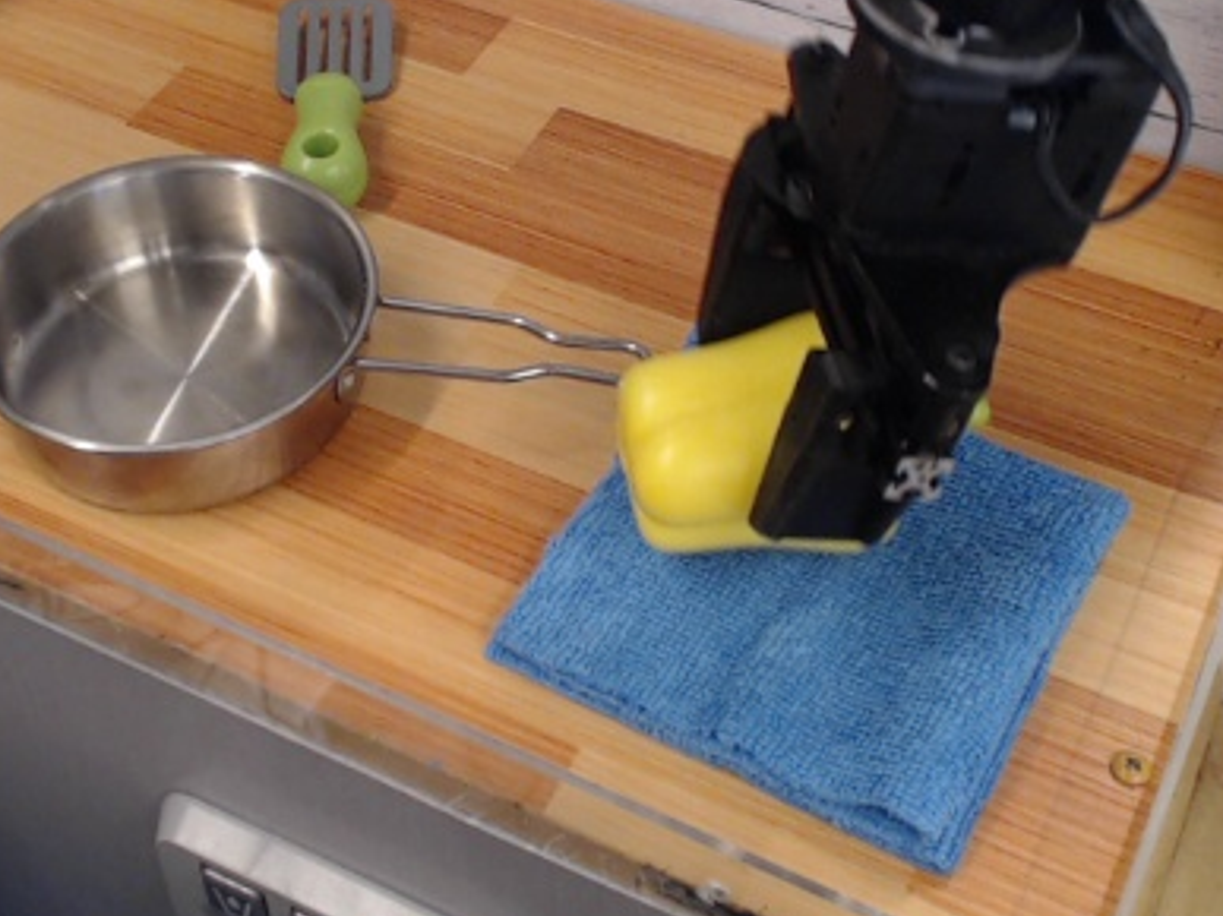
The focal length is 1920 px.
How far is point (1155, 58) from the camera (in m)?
0.332
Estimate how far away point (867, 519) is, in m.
0.373
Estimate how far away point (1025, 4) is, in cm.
31.3
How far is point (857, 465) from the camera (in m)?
0.348
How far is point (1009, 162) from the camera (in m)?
0.337
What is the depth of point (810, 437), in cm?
34.8
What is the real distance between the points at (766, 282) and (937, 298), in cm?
6.9
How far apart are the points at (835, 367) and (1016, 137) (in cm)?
5.1
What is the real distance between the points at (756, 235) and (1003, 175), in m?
0.067
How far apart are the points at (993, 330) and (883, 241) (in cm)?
2.6
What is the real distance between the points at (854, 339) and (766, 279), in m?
0.049
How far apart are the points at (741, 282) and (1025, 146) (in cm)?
8.2
